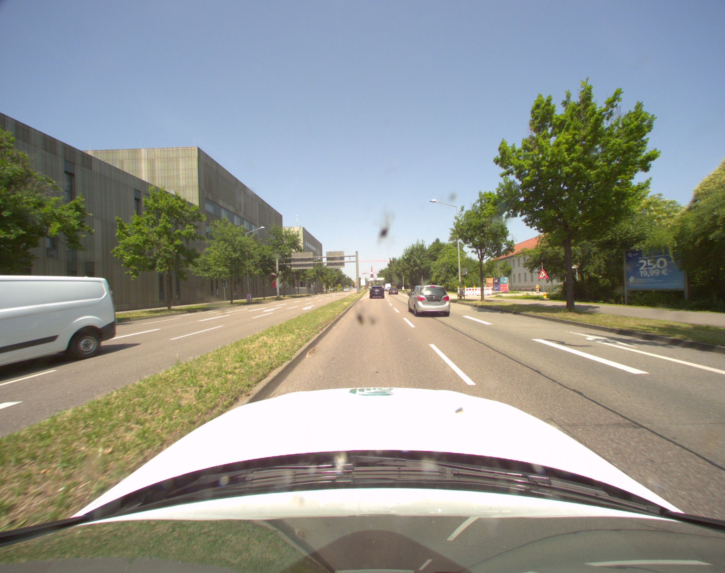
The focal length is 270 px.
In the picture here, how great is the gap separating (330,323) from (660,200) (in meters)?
26.8

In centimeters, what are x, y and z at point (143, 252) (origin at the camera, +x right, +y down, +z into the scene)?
(-1873, -267, 2272)

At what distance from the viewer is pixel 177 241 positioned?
21.6m

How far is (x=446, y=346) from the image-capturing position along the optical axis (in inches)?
265

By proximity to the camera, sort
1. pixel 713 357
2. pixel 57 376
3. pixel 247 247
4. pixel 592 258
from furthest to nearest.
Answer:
pixel 247 247 > pixel 592 258 > pixel 713 357 > pixel 57 376

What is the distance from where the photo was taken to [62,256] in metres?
20.9

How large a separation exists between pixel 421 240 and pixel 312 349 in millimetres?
47600

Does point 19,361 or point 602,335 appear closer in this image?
point 19,361

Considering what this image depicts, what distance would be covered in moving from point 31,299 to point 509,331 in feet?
39.2

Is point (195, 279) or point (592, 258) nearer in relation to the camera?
point (592, 258)

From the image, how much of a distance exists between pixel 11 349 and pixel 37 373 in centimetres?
63

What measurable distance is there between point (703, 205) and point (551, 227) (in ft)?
24.3

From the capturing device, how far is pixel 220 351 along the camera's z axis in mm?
5510

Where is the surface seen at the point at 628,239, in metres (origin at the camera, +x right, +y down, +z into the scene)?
(17.08, -2.93, 17.78)

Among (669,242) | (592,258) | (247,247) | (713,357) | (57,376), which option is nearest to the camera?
(57,376)

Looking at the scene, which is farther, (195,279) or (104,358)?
(195,279)

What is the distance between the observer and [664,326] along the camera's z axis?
8.47 meters

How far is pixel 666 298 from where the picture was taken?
15.5 m

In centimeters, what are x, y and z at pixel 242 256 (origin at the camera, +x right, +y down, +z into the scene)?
(-1456, -321, 3143)

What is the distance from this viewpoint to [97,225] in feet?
77.9

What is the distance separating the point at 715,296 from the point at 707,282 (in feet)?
4.63

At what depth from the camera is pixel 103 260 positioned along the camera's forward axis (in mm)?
24106

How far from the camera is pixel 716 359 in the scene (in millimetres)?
5253
